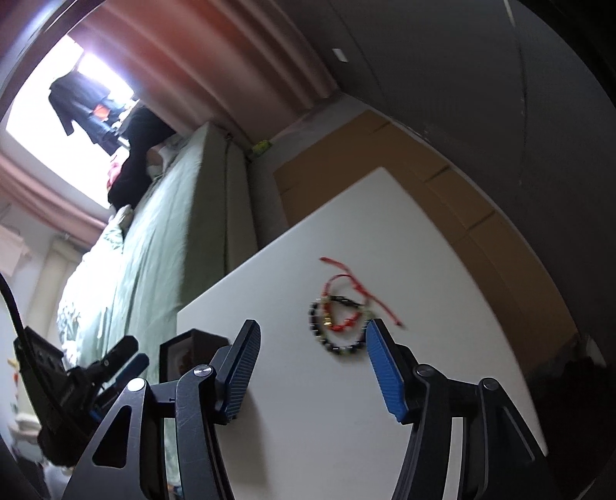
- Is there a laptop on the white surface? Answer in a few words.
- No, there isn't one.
- Of the point at column 147, row 247 and the point at column 240, row 67, which is a longer way from the camera?
- the point at column 240, row 67
- I'm trying to figure out how much farther back the point at column 128, row 218 is than the white rectangular worktop at column 300, row 404. Any idea?
- approximately 1.079 metres
- Are the camera and the point at column 170, row 139 less than 3 metres apart?
- yep
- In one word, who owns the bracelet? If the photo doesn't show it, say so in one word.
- Unknown
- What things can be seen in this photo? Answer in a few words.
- Table, beaded bracelet, red cord, black box, bed, curtains, hanging clothes, gripper fingers
